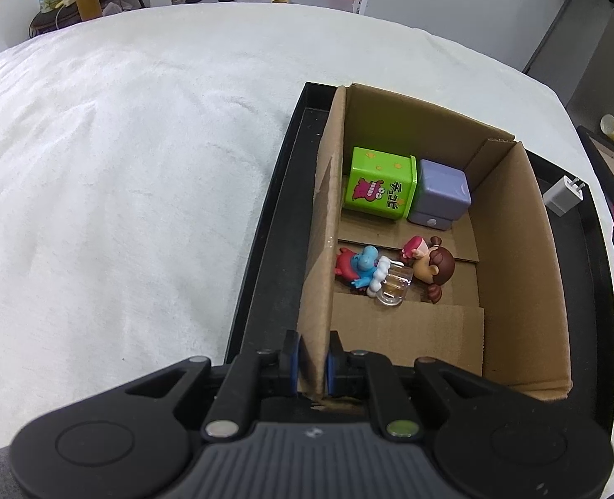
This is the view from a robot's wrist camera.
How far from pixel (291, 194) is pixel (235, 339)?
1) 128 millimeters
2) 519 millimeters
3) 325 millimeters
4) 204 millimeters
1)

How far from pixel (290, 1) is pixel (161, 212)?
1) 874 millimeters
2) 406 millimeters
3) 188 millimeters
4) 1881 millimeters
4)

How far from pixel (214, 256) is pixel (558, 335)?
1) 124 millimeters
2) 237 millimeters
2)

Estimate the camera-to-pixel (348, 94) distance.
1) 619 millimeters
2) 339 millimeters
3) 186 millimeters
3)

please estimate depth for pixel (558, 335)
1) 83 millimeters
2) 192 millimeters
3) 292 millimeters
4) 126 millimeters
4)

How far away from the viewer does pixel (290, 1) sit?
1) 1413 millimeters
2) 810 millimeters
1)

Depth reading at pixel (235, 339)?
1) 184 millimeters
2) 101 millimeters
1)

